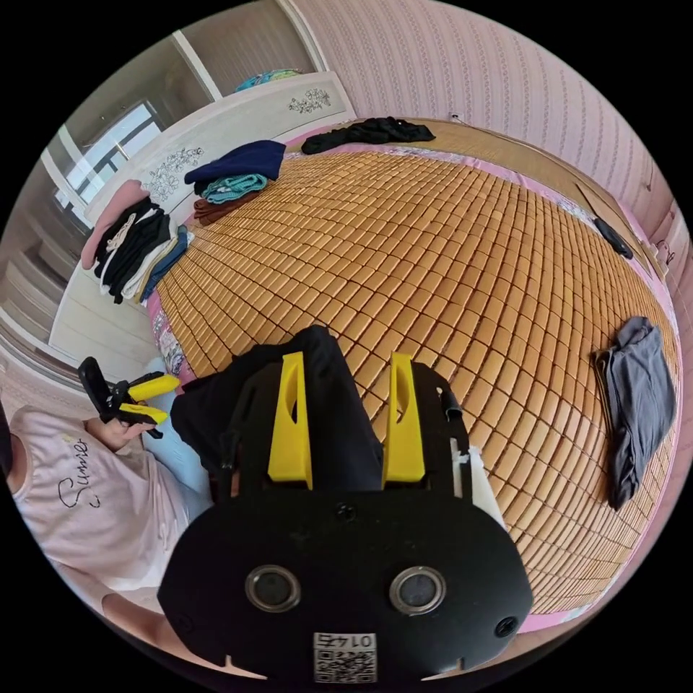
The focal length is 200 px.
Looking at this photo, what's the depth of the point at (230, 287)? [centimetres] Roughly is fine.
It's 39 cm away.
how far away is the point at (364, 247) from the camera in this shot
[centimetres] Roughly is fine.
Around 34 cm.
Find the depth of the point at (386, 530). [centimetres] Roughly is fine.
4 cm, roughly.
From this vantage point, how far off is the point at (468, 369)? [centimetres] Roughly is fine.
Looks like 22 cm.
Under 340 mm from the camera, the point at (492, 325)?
Yes
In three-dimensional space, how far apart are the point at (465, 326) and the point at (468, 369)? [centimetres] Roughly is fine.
Roughly 6 cm.
